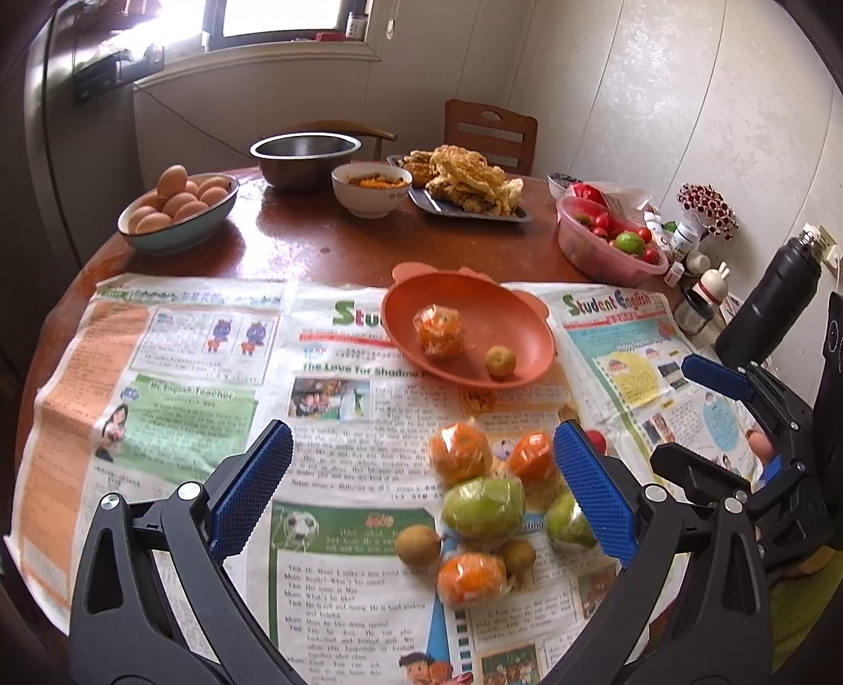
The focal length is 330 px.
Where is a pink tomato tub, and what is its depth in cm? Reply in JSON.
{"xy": [601, 247], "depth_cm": 37.2}
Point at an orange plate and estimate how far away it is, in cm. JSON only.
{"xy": [517, 321], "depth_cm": 31.2}
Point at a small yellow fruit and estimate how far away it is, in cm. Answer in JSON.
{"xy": [501, 361], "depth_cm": 25.6}
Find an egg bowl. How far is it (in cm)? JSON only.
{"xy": [178, 210], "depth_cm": 29.4}
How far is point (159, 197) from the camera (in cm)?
30.5
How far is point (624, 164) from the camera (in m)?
0.801
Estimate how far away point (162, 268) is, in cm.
29.5
